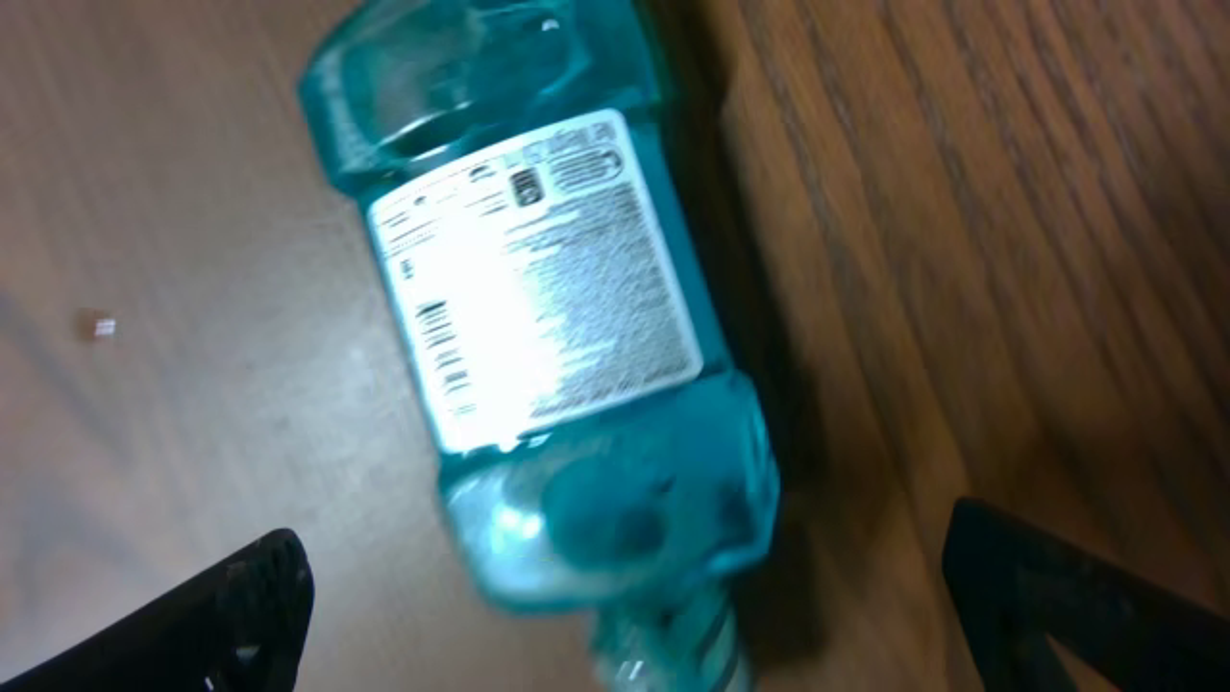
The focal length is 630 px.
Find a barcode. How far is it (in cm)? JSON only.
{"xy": [442, 346], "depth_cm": 12.7}
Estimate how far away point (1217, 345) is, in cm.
13.0
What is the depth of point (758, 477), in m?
0.124
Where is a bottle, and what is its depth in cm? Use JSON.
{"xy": [485, 102], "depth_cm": 12.3}
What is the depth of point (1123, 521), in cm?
13.5
